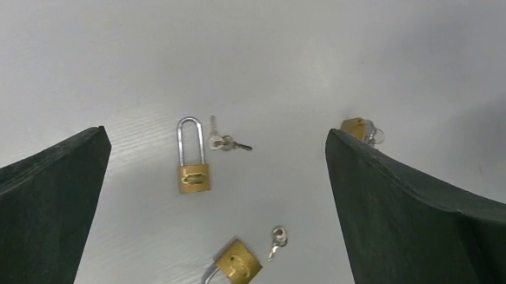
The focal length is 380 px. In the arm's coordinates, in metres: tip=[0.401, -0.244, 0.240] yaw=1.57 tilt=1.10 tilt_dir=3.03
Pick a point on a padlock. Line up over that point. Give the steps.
Padlock: pixel (193, 173)
Going straight down, the gripper lands at: (179, 154)
Offset right in the image ~ 0.014 m
Offset up in the image ~ -0.018 m
Image right, in the arm's axes = (cos(yaw), sin(yaw)) = (cos(1.57), sin(1.57)) = (0.001, 1.000)
Image up, in the arm's axes = (-sin(yaw), cos(yaw)) = (-1.000, 0.001)
Move = offset right * image right + offset up * image up = 0.014 * (0.001, 1.000) + (-0.018) * (-1.000, 0.001) = (0.018, 0.014) m
Goal = tip + move = (0.401, -0.244) + (0.018, 0.014) = (0.419, -0.230) m
Length of the move = sqrt(0.018**2 + 0.014**2) = 0.023 m
Already lined up (within 0.02 m)? 0.023 >= 0.02, so no
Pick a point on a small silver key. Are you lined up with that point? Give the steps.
Small silver key: pixel (280, 238)
Going straight down, the gripper lands at: (179, 154)
Offset right in the image ~ 0.104 m
Offset up in the image ~ -0.082 m
Image right, in the arm's axes = (cos(yaw), sin(yaw)) = (cos(1.57), sin(1.57)) = (0.001, 1.000)
Image up, in the arm's axes = (-sin(yaw), cos(yaw)) = (-1.000, 0.001)
Move = offset right * image right + offset up * image up = 0.104 * (0.001, 1.000) + (-0.082) * (-1.000, 0.001) = (0.082, 0.104) m
Goal = tip + move = (0.401, -0.244) + (0.082, 0.104) = (0.483, -0.140) m
Length of the move = sqrt(0.082**2 + 0.104**2) = 0.132 m
Lined up (within 0.02 m)? 0.132 >= 0.02, so no
